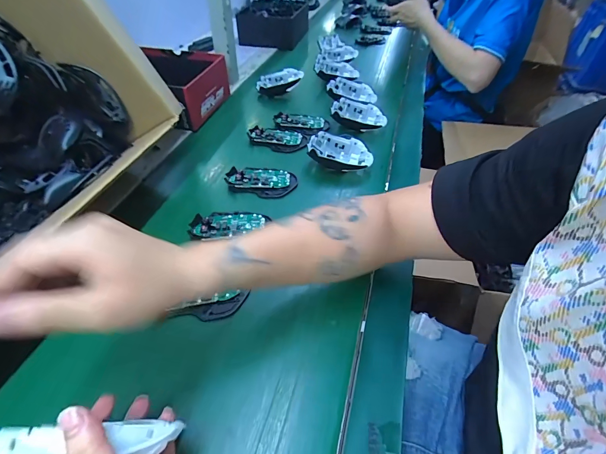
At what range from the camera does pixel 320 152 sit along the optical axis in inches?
23.17

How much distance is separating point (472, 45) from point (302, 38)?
1.817 ft

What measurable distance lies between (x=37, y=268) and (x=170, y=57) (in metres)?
0.70

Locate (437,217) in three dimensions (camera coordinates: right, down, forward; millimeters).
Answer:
(126, -9, 305)

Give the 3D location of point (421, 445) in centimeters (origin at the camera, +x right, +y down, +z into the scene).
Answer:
(15.1, 27.9, 41.5)

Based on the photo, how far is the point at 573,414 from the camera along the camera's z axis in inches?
9.09

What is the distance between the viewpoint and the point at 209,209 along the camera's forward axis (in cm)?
52.7

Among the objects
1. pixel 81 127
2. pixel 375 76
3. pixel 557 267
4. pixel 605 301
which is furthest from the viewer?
pixel 375 76

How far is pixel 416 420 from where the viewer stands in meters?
0.43

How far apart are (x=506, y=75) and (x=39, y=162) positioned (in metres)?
1.12

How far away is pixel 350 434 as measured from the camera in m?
0.30

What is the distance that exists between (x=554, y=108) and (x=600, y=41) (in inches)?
30.19

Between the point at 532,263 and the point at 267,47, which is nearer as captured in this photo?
the point at 532,263

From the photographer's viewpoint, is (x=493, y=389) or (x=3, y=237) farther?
(x=3, y=237)

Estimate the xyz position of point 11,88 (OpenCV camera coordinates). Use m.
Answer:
(-0.358, -0.170, 0.400)

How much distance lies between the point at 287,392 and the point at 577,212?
28.6 centimetres

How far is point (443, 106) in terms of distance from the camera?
3.328ft

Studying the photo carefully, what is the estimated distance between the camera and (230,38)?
758mm

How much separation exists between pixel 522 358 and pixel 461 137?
75.5 centimetres

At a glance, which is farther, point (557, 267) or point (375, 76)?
point (375, 76)

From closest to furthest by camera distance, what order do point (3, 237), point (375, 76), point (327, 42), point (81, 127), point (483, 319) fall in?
point (3, 237), point (81, 127), point (483, 319), point (375, 76), point (327, 42)

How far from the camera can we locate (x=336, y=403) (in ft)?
1.07

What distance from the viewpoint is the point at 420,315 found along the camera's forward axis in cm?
54.1
